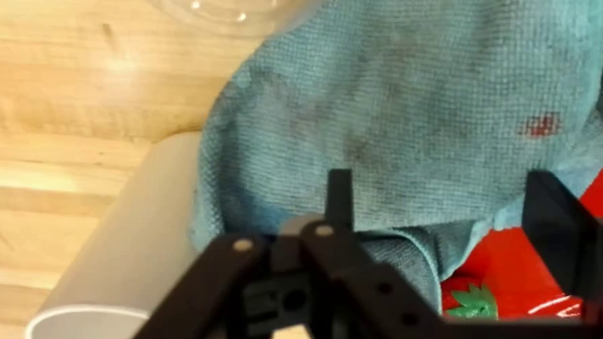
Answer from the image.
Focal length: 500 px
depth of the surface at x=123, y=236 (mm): 232
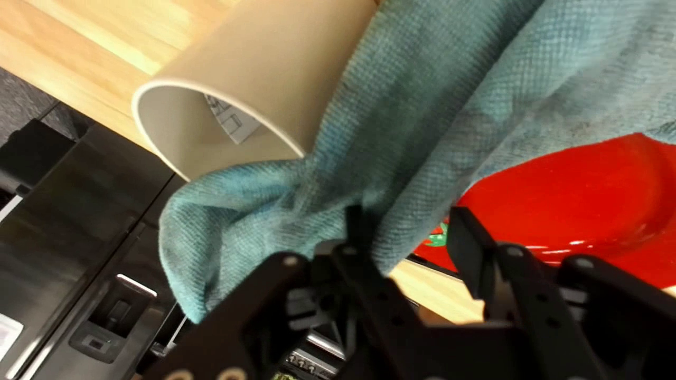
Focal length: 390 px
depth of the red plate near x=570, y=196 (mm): 279
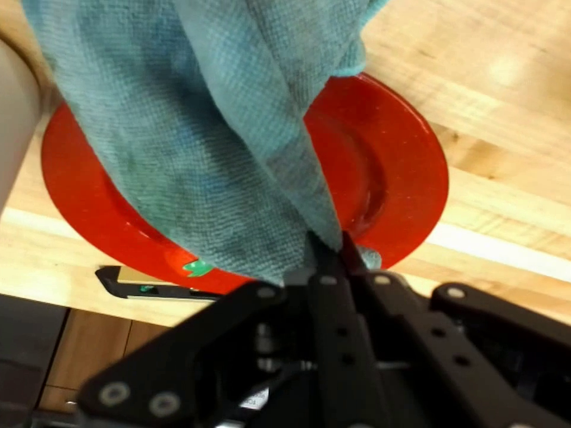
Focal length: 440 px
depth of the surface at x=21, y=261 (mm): 411
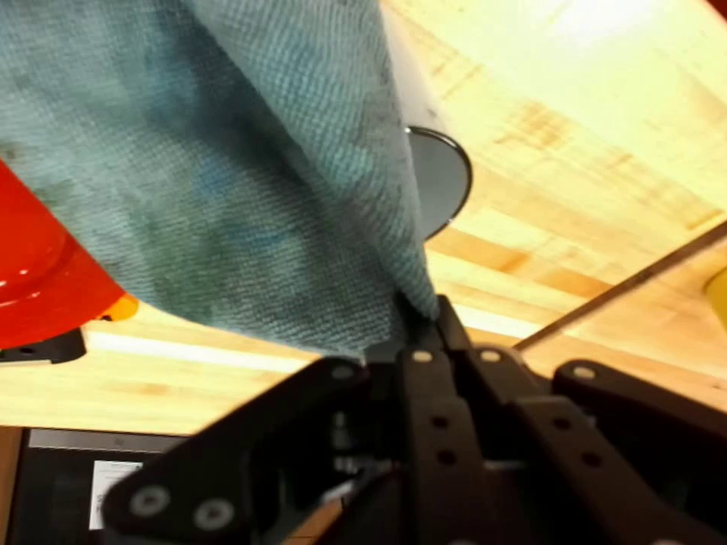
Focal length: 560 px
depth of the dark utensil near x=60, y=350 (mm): 402
